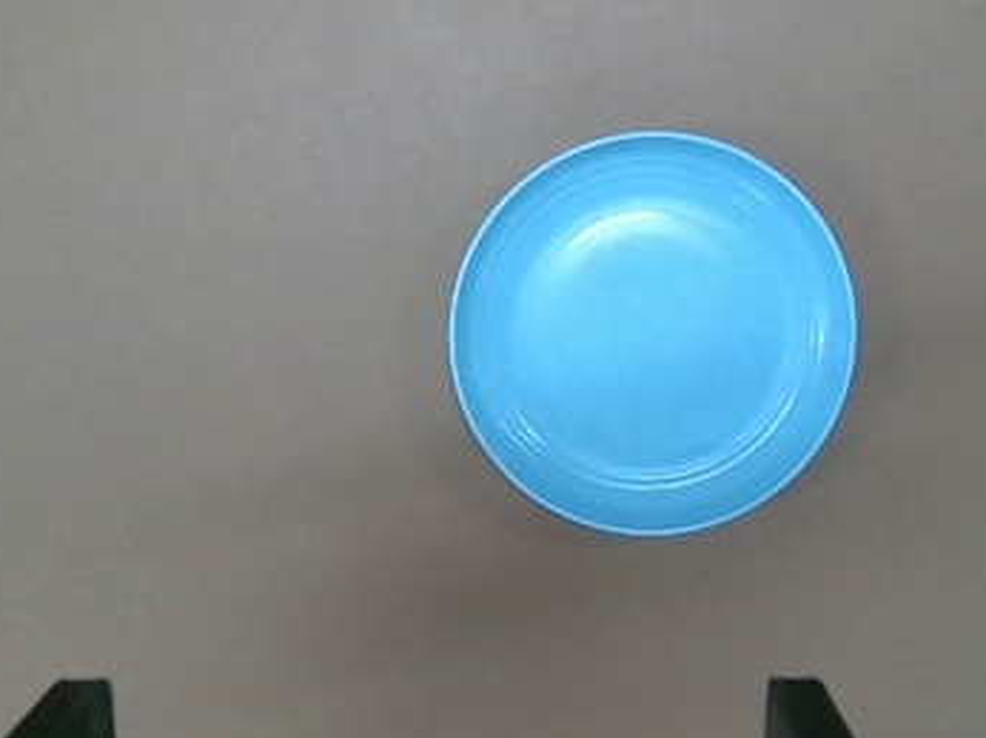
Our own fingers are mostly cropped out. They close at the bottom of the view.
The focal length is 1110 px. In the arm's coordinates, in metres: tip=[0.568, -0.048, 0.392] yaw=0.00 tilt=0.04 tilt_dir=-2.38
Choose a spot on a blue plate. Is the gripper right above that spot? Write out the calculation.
Blue plate: pixel (654, 329)
Where the gripper would land: (516, 320)
Gap right in the image ≈ 0.068 m
Gap up in the image ≈ -0.006 m
Image right, in the arm's axes = (cos(yaw), sin(yaw)) = (cos(0.00), sin(0.00)) = (1.000, 0.000)
Image up, in the arm's axes = (-sin(yaw), cos(yaw)) = (0.000, 1.000)
Move = gap right × image right + gap up × image up = 0.068 × (1.000, 0.000) + (-0.006) × (0.000, 1.000) = (0.068, -0.006) m
Target = tip + move = (0.568, -0.048) + (0.068, -0.006) = (0.636, -0.054) m
Length of the move = √(0.068² + (-0.006)²) = 0.068 m
Lined up (within 0.02 m)? 0.068 ≥ 0.02, so no
